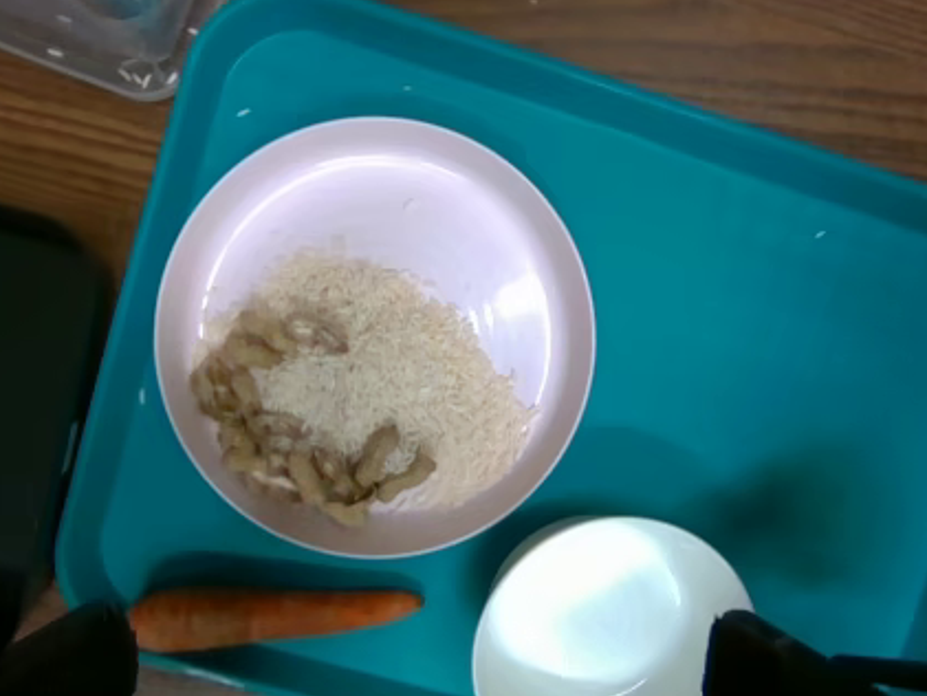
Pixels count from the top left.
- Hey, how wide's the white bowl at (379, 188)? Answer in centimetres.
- about 18.6 cm
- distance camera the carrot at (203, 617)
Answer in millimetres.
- about 300 mm
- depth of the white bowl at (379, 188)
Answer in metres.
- about 0.311 m
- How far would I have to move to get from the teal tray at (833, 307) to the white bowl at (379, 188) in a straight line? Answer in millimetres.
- about 216 mm
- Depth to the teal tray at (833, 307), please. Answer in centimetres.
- about 33.1 cm
